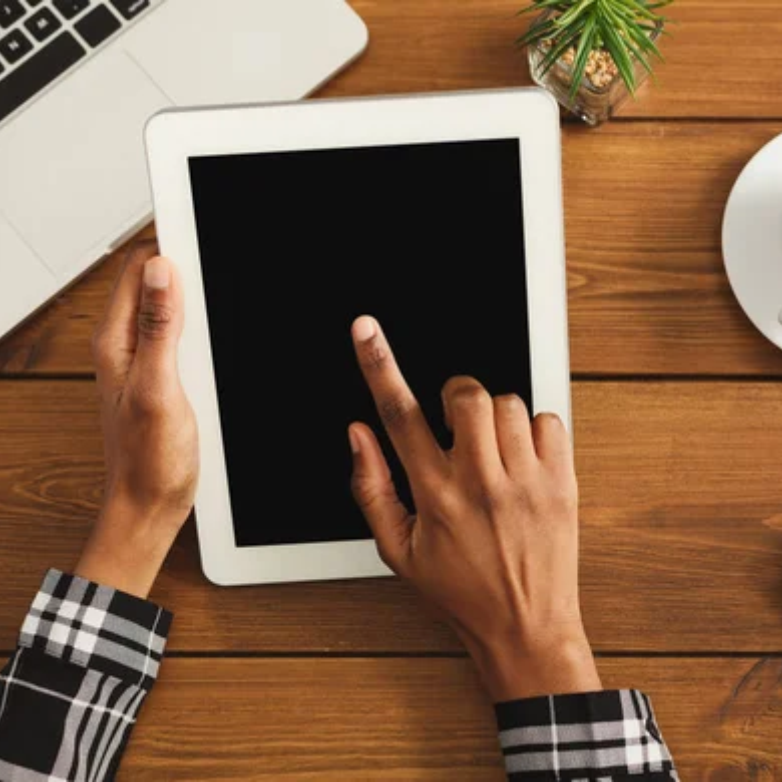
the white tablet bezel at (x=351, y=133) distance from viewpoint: 80.0 centimeters
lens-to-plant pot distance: 84.4 centimeters
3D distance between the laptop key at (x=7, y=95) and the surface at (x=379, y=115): 20.3 centimeters
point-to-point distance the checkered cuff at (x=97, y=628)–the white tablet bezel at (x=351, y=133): 27.0 centimeters
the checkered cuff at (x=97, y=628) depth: 82.1 centimeters
